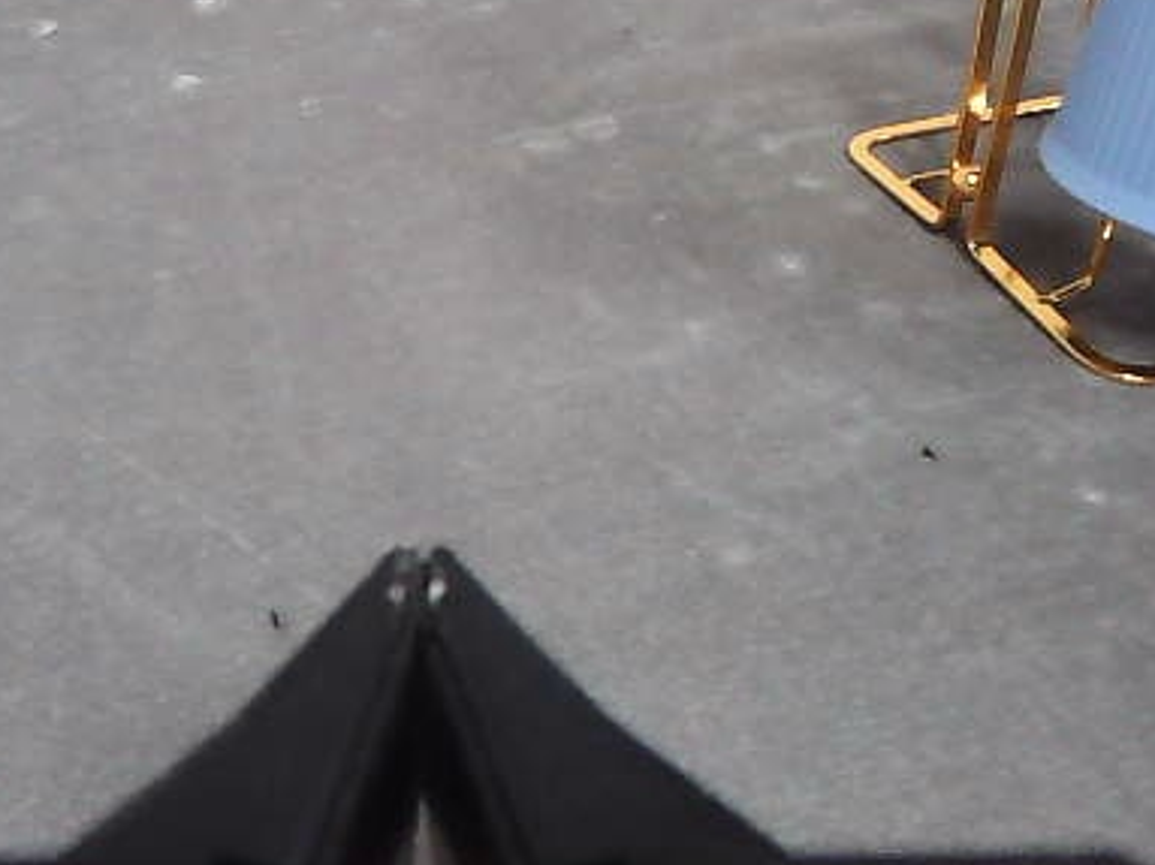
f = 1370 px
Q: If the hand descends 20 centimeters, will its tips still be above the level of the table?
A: nope
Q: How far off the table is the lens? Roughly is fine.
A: The camera is at 21 centimeters.
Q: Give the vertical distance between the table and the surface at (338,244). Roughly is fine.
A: Its height is 0 centimeters.
